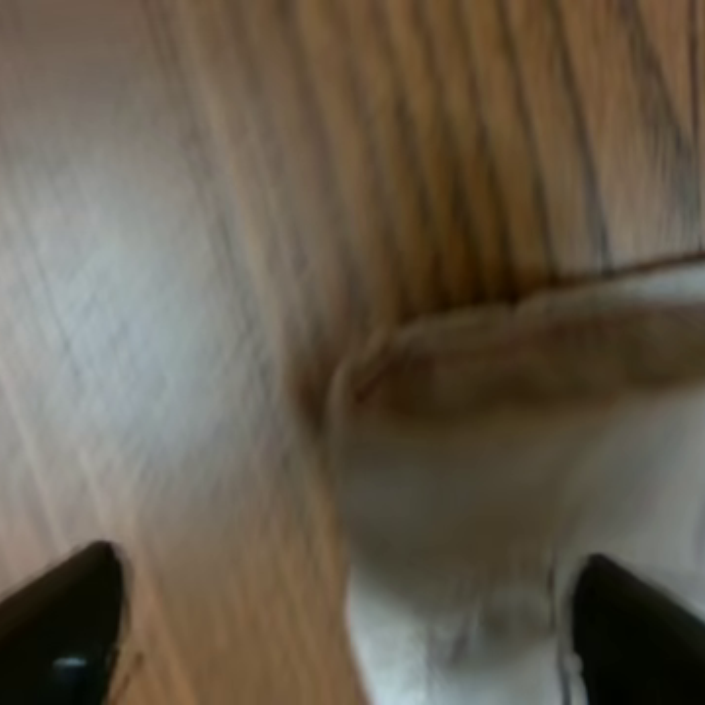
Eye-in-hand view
1. if the hand moves 0.02 m straight ahead, does it still fall short of the grey garment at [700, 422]
Yes.
